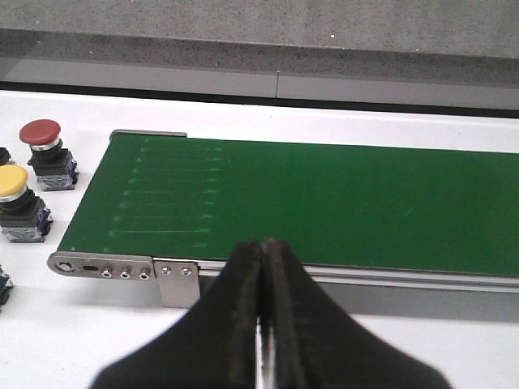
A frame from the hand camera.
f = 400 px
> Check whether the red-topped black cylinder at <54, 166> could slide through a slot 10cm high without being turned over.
Yes
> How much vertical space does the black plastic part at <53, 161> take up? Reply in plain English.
The black plastic part at <53, 161> stands 4.6cm high.
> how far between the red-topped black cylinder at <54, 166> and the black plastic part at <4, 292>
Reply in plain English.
The actual distance between the red-topped black cylinder at <54, 166> and the black plastic part at <4, 292> is close to 13.2cm.
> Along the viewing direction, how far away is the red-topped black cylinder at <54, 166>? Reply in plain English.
Along the camera's viewing axis, the red-topped black cylinder at <54, 166> is 40.9cm out.
